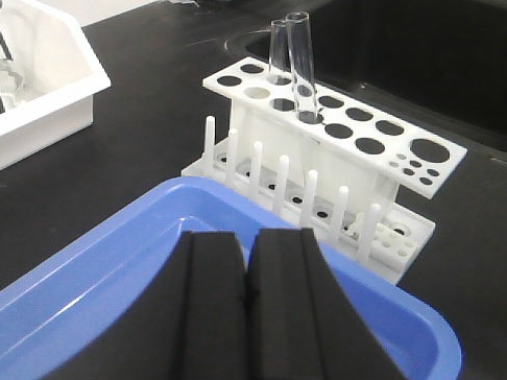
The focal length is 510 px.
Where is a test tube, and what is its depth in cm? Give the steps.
Location: (300, 51)
Edge pixels: (296, 13), (309, 124)
Span in the image = √((309 - 296)² + (124 - 13)²) = 112 px
True span ≈ 9.0 cm
Depth = focal length × true span / span in the image = 510 × 9.0 / 112 = 41.0 cm
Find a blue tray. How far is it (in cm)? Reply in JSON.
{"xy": [22, 333], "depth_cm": 35.0}
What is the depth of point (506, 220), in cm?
47.9
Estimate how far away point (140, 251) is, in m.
0.42
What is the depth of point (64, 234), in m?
0.43
